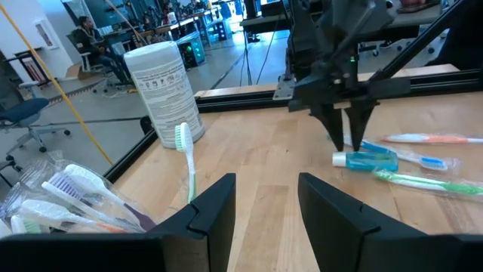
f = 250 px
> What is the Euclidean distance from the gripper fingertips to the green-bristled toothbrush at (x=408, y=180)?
The straight-line distance between the gripper tips and the green-bristled toothbrush at (x=408, y=180) is 309 millimetres.
